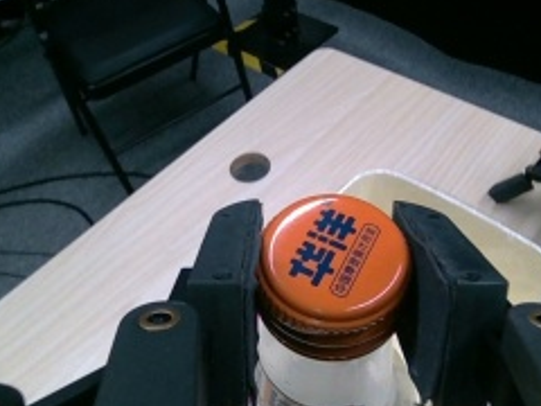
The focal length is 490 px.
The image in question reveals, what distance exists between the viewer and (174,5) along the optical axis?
4.080 feet

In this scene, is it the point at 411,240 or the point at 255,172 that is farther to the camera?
the point at 255,172

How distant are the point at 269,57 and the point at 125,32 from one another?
627 millimetres

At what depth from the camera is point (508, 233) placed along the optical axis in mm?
326

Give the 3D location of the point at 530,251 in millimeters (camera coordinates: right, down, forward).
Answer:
(174, 32, 319)

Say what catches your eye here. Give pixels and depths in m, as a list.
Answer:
- cream tub (533, 265): 0.320 m

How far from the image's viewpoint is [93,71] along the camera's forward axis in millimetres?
1120

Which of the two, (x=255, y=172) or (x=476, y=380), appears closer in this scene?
(x=476, y=380)

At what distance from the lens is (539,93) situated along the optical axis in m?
1.401

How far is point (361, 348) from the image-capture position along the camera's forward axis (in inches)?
3.41

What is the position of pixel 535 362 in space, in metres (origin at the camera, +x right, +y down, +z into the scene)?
(0.034, 0.020, 0.060)

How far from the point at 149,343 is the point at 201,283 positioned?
0.013 metres

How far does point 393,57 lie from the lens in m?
1.595

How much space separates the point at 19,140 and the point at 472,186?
1.524 m

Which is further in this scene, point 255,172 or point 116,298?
point 255,172

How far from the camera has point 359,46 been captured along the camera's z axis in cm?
165.4

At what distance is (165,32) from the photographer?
117.7 cm

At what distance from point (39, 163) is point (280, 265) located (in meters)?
1.638
